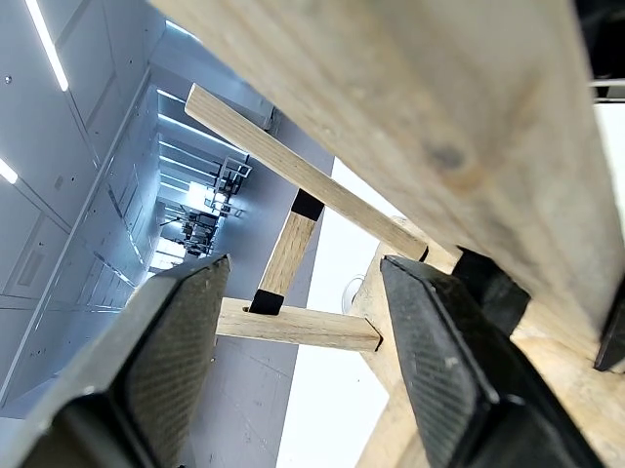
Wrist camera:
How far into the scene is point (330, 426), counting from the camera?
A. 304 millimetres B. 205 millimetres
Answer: A
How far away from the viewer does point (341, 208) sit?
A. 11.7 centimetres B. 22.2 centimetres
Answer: B
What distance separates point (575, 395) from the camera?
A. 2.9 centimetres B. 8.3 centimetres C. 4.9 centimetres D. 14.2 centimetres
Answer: D
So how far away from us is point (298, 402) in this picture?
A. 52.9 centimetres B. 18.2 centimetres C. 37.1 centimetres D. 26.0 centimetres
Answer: C
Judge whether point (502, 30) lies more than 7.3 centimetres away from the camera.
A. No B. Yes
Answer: A
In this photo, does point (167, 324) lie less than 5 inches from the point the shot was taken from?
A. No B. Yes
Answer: B
